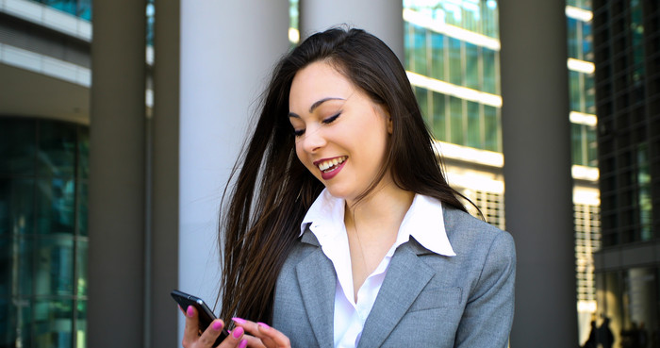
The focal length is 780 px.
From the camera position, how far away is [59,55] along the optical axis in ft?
36.7

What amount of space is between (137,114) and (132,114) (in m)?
0.05

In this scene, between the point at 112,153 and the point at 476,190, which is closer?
the point at 112,153

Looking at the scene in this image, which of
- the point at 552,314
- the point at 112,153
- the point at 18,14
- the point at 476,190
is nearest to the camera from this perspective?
the point at 552,314

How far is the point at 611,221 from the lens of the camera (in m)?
16.8

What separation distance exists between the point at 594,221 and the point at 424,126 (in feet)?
47.2

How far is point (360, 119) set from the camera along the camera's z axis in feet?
6.40

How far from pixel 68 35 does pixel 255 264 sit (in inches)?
390

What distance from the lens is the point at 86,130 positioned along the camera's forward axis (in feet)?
42.5

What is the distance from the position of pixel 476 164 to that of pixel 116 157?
13.1m

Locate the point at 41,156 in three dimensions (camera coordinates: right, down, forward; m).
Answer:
(-5.01, -0.31, 13.51)

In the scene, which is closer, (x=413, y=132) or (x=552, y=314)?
(x=413, y=132)

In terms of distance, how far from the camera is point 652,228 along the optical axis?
14906 mm

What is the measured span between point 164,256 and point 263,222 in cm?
402

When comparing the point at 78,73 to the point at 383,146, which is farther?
the point at 78,73

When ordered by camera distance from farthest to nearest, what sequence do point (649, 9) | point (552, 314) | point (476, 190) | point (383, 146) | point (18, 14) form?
1. point (476, 190)
2. point (649, 9)
3. point (18, 14)
4. point (552, 314)
5. point (383, 146)

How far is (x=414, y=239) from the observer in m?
2.03

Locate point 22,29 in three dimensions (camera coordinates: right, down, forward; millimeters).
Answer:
(-4166, -1952, 10539)

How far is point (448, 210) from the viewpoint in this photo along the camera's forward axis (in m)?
2.12

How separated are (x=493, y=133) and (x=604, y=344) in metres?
10.5

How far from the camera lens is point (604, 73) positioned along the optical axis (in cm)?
1594

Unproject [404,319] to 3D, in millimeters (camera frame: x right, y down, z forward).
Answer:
(185, 362, 1943)

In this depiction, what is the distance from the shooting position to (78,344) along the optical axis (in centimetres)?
1264
